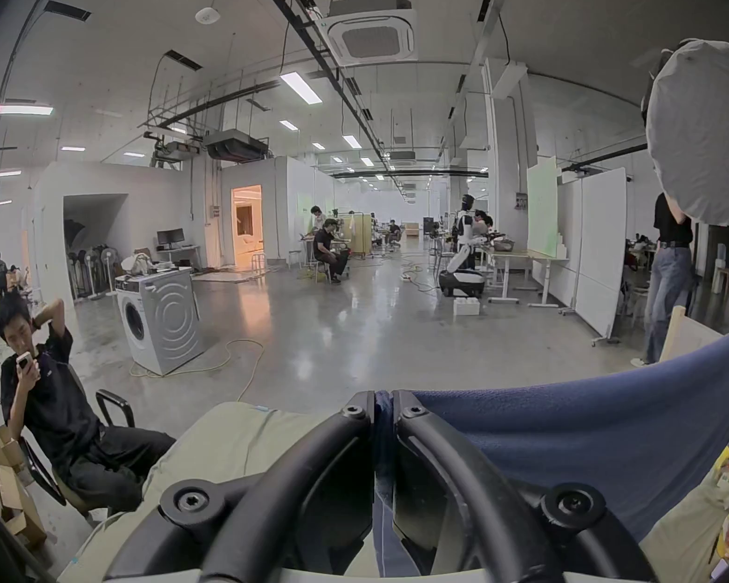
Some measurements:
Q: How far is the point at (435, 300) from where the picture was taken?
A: Looks like 3.80 m.
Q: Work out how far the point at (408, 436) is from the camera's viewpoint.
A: The point at (408, 436) sits about 0.08 m away.
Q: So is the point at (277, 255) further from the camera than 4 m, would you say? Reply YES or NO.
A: YES.
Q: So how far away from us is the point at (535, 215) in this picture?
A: Close to 3.45 m.
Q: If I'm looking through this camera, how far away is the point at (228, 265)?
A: Depth: 6.88 m.
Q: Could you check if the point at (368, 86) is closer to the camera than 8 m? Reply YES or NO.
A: YES.
